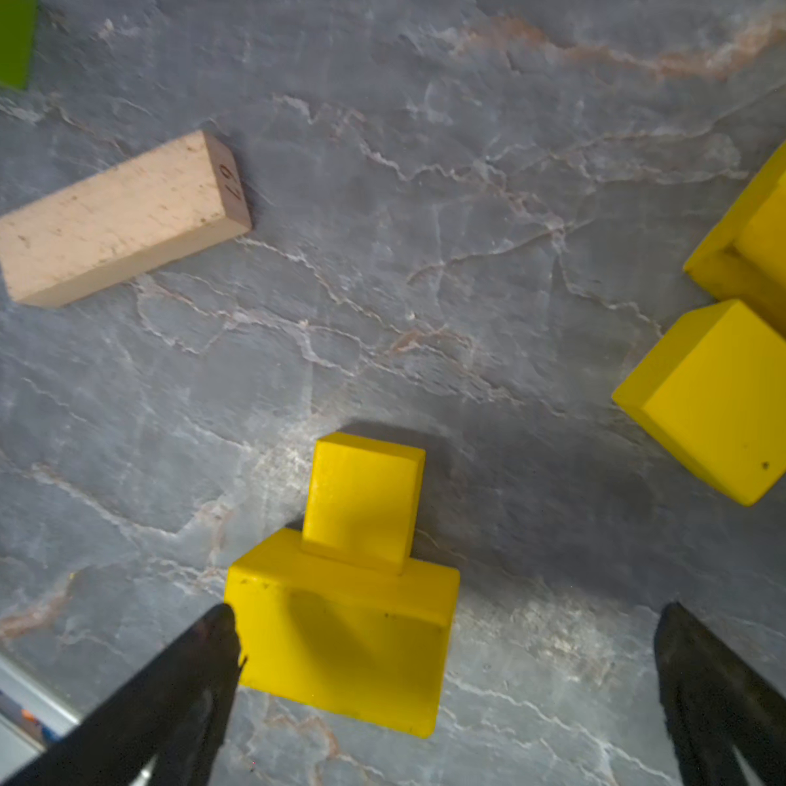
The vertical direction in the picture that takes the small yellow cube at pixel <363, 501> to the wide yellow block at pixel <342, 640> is down.
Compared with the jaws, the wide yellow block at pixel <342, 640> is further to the left in the image.
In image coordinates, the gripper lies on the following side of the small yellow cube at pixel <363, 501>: right.
